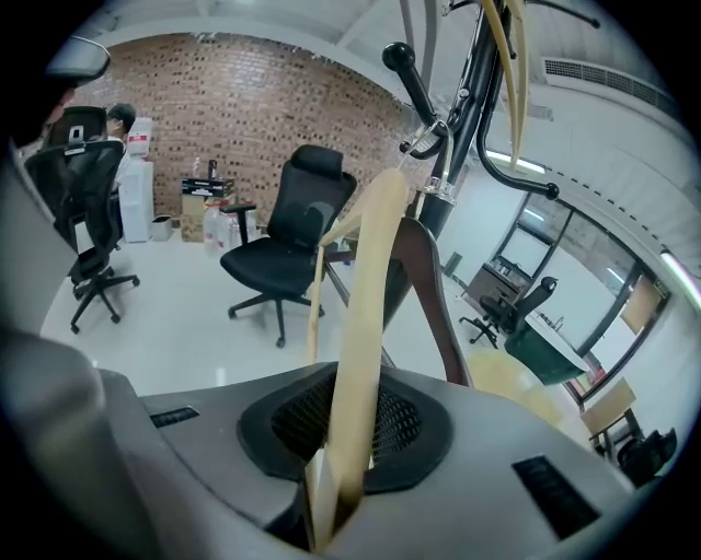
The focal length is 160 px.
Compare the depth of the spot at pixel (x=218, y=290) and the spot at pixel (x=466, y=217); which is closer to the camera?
Pretty sure it's the spot at pixel (x=218, y=290).
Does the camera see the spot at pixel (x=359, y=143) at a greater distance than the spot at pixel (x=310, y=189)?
yes
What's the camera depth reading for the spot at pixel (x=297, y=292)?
Somewhere near 109 centimetres.
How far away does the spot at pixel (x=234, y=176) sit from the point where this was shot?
The camera is 214 centimetres from the spot at pixel (x=234, y=176).
